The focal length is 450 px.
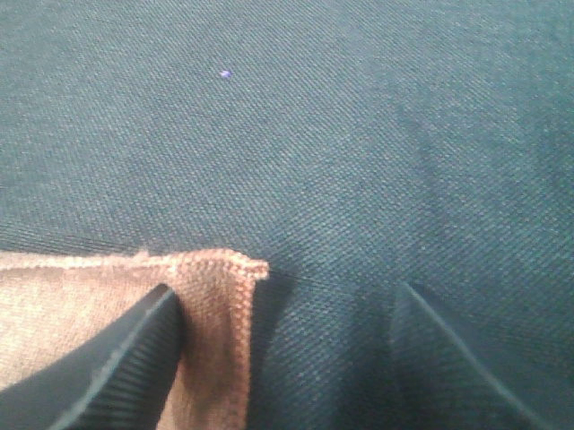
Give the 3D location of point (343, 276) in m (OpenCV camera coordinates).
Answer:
(0.017, 0.024, 0.139)

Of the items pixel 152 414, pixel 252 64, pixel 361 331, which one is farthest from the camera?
pixel 252 64

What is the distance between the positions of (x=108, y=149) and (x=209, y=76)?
51mm

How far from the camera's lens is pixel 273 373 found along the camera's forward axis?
0.417 ft

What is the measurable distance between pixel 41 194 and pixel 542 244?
0.170 m

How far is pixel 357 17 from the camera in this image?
0.664 ft

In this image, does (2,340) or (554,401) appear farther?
(2,340)

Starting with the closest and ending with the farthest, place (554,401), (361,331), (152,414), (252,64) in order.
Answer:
(554,401)
(152,414)
(361,331)
(252,64)

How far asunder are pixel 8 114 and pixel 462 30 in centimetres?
19.2

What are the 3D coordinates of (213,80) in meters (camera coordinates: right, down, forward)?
(-0.031, -0.050, 0.187)

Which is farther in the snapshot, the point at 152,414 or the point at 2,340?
the point at 2,340

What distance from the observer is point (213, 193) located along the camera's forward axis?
15.9 cm

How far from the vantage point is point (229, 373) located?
124 millimetres

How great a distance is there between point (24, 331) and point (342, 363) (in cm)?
9.4

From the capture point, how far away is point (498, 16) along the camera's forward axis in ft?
0.642

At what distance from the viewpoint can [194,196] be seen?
0.159 meters

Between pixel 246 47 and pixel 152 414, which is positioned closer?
pixel 152 414

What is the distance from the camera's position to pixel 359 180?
0.158m

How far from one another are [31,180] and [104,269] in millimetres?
52

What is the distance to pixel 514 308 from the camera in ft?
0.433

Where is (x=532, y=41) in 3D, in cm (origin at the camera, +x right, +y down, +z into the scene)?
(10.1, -6.5, 18.6)

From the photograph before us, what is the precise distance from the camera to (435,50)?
0.187 metres

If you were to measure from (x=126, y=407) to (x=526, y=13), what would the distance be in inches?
8.27
